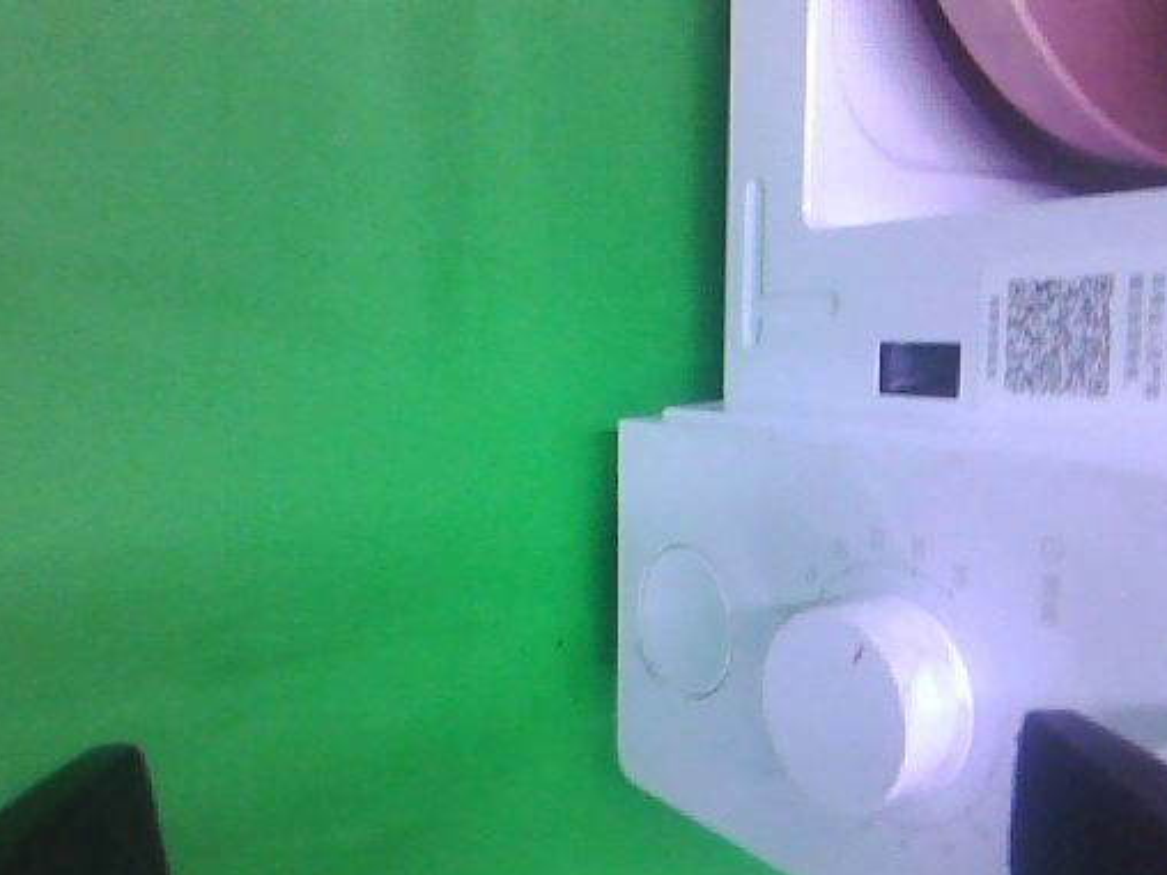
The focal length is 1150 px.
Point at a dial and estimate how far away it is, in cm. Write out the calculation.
Pixel: (867, 706)
Edges: (834, 603), (900, 799)
Size in pixels = sqrt((900 - 834)**2 + (799 - 603)**2) = 207 px
True size ~ 3.5 cm
Distance from the camera = focal length * true size / size in pixels = 1150 * 3.5 / 207 = 19.4 cm
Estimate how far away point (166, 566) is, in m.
0.242
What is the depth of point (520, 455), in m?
0.284
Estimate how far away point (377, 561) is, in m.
0.268
